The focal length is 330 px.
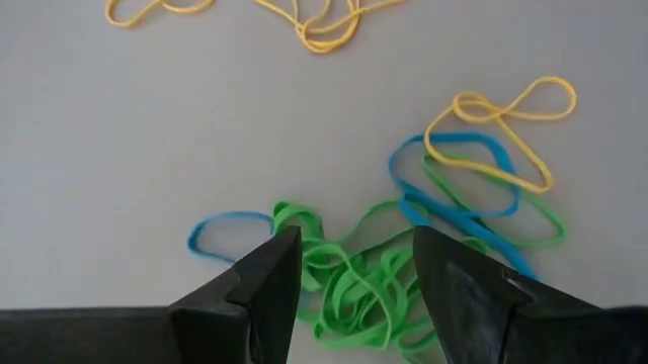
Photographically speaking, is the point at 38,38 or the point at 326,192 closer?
the point at 326,192

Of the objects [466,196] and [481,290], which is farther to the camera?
[466,196]

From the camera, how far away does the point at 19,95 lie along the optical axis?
214 millimetres

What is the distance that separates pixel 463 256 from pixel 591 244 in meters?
0.133

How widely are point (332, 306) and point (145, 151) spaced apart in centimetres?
14.3

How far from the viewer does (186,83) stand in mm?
206

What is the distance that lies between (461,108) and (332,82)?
77mm

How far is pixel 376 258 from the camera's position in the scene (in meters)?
0.168

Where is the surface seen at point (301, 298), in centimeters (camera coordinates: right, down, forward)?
(-1.3, 5.8, 16.6)

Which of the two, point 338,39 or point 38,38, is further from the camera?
point 38,38

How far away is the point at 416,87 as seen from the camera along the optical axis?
193 millimetres

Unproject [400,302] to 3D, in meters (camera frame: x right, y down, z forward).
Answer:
(0.034, 0.055, 0.152)

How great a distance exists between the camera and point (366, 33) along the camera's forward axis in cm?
20.5

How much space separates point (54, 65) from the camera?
0.716 feet

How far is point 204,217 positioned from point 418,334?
0.128m

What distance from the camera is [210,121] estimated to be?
0.651 feet

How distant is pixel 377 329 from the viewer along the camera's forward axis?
0.152 metres
